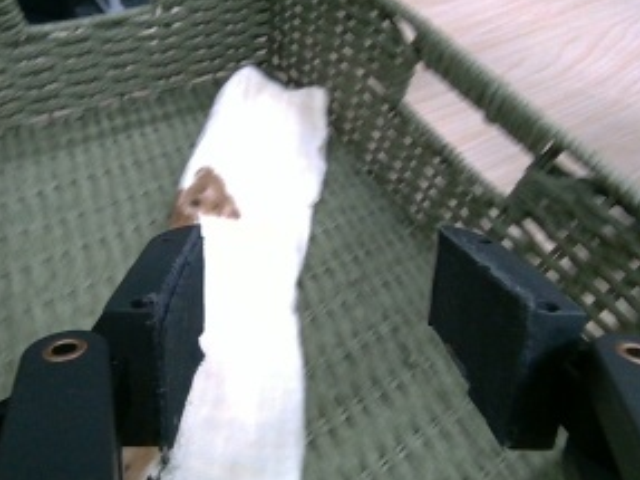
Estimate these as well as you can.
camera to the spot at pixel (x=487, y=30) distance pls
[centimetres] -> 49.2
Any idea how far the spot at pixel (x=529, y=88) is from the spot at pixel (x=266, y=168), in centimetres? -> 27.2
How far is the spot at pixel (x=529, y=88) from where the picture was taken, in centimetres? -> 44.0
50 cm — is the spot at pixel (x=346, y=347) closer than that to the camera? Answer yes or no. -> Yes
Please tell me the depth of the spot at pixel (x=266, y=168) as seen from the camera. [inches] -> 11.9
